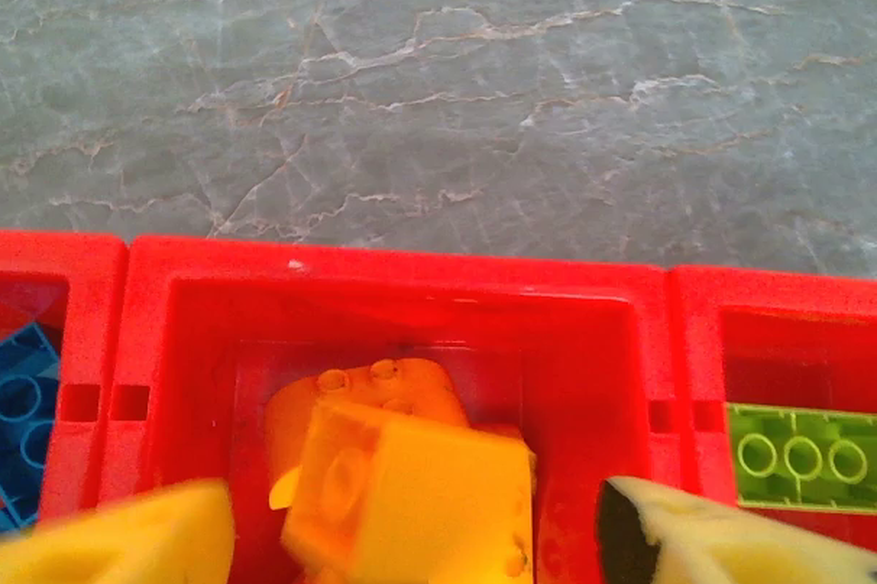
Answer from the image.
- Suppose this photo were printed on window glass so it reads correctly from indoors. Seen from outdoors, is the block at pixel <392, 529> to the right or left of the lime green lego at pixel <798, 458>? Answer in JSON.
- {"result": "right"}
- Which direction would be a mistaken instruction for sliding from the block at pixel <392, 529> over to the lime green lego at pixel <798, 458> in this image, right or left? Answer in JSON.
- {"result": "left"}
